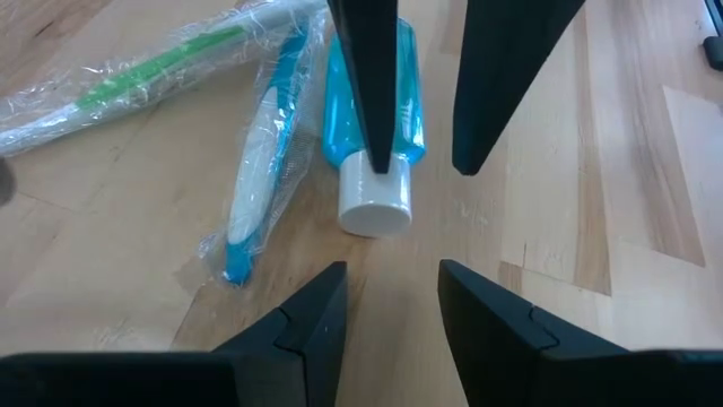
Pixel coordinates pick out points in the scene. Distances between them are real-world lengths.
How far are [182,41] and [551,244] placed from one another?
0.162m

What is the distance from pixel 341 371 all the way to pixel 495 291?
0.048 meters

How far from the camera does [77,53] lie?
135mm

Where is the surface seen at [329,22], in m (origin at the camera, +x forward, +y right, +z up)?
(0.168, -0.016, 0.085)

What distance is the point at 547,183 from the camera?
150mm

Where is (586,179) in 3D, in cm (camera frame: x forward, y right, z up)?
(15.5, 9.5, 1.2)

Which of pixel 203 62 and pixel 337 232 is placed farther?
pixel 203 62

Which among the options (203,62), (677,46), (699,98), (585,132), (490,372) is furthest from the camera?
(677,46)

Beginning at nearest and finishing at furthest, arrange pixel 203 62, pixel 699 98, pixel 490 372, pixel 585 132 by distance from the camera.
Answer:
pixel 490 372 < pixel 203 62 < pixel 585 132 < pixel 699 98

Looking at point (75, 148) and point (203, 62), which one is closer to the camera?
point (75, 148)

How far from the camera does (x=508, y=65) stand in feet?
0.285

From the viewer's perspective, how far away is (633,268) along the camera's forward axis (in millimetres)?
137

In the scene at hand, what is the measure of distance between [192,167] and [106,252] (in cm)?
3.6

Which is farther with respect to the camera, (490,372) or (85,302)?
(85,302)

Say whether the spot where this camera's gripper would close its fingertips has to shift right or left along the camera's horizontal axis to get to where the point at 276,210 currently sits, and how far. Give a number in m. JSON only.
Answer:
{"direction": "left", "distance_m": 0.039}

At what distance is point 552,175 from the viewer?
15.2 centimetres

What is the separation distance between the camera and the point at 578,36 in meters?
0.208

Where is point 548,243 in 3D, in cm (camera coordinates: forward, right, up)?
(13.6, 6.9, -1.3)

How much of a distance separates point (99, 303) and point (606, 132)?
8.26 inches

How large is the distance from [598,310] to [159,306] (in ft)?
0.461

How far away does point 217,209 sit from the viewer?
11.7cm

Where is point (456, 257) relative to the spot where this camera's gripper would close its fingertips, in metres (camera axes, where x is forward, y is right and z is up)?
(0.016, 0.022, 0.002)

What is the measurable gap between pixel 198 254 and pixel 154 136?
0.047 meters

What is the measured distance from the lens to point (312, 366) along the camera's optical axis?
0.062m

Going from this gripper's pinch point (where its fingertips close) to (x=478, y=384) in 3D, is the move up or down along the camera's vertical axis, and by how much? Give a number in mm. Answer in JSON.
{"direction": "down", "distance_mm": 20}

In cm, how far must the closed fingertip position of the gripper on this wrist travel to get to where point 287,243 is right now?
3.6

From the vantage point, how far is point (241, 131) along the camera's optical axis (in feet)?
0.435
